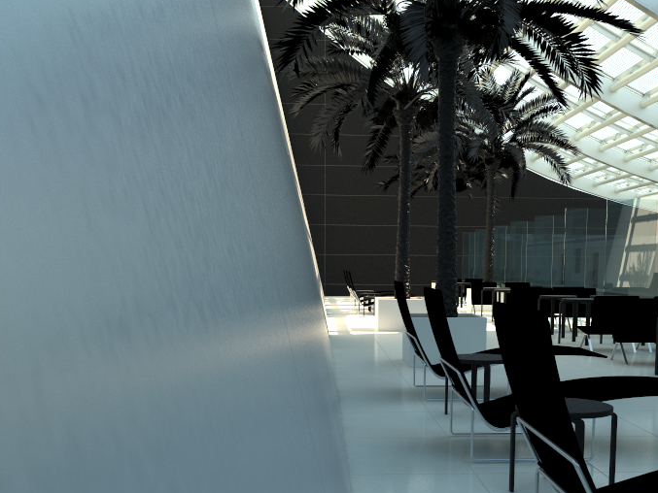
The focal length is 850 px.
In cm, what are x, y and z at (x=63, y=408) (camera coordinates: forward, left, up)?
(33, 10, -6)

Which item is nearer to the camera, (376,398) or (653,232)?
(376,398)

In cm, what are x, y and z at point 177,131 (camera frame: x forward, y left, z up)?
(88, 15, 11)

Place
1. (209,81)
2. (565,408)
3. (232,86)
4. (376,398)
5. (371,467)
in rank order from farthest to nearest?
1. (376,398)
2. (371,467)
3. (565,408)
4. (232,86)
5. (209,81)

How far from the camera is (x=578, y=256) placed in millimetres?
19396

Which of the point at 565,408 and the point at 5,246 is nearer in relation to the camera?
the point at 5,246

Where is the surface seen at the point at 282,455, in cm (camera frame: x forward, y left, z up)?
(117, 7, -29)

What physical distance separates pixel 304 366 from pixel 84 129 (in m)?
2.07

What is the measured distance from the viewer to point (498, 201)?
33.4m

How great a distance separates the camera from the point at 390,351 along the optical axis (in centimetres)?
1280

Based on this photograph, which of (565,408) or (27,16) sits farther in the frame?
(565,408)

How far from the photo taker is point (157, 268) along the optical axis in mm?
600

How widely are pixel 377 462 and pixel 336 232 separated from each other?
30654mm

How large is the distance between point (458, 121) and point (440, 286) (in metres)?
13.6

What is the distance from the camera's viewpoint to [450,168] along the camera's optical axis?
37.6ft

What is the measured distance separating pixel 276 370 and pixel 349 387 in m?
7.67

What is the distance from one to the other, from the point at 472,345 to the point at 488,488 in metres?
6.10

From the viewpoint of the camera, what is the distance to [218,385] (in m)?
0.74

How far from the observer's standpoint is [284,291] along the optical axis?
2316mm

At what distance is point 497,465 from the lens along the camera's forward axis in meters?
5.39

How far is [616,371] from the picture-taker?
1043 centimetres

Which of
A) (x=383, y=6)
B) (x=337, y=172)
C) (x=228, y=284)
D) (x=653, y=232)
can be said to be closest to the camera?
(x=228, y=284)

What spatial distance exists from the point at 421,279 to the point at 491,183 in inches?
467
